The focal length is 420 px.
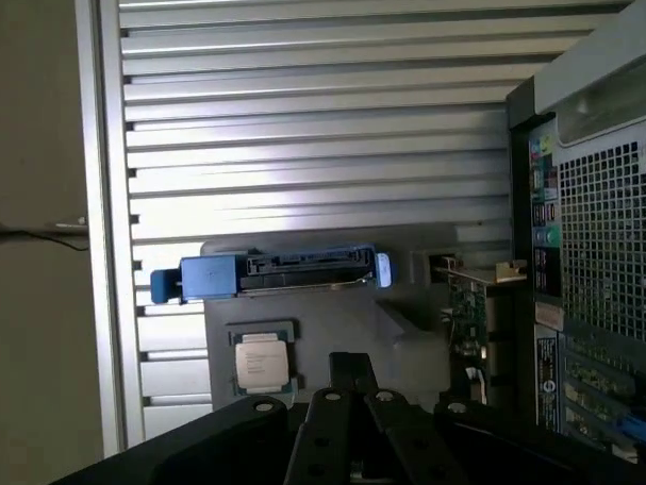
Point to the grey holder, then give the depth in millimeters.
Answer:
(348, 318), 346 millimeters

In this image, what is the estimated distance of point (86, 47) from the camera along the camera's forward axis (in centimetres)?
34.3

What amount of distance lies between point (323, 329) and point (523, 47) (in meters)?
0.288

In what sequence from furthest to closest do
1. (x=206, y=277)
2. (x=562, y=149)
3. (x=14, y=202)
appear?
1. (x=14, y=202)
2. (x=562, y=149)
3. (x=206, y=277)

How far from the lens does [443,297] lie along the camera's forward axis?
1.110ft

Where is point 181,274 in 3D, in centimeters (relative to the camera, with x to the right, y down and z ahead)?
(-6.6, 1.5, 19.4)

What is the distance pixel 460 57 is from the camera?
1.155ft

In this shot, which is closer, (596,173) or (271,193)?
(596,173)

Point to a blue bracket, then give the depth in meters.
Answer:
(264, 276), 0.200 meters

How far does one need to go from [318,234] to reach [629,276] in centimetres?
21.3

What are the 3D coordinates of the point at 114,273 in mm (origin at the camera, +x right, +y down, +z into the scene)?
(-179, 27, 353)

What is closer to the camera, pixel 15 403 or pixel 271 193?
pixel 271 193

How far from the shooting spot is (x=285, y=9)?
349 mm

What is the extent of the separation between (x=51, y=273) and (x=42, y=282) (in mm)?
36

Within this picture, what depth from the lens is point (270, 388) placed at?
1.088 feet

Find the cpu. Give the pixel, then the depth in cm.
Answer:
[261,364], 33.0 cm

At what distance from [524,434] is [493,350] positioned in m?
0.288

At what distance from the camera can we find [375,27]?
351mm

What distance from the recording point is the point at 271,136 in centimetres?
35.1

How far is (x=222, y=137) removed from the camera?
350mm
